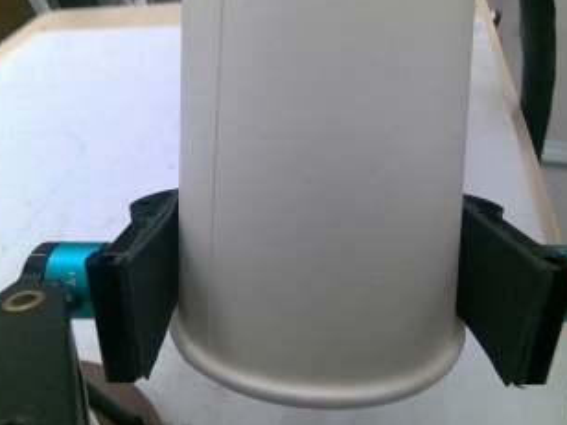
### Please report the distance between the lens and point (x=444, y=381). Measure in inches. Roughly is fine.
around 7 inches

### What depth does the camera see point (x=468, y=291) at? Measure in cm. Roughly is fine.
around 9 centimeters

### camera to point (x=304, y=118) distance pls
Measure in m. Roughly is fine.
around 0.07 meters

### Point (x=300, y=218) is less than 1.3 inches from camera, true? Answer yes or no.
no

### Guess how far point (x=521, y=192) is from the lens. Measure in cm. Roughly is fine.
around 23 centimeters

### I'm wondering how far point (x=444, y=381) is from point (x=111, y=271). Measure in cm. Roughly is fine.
around 15 centimeters

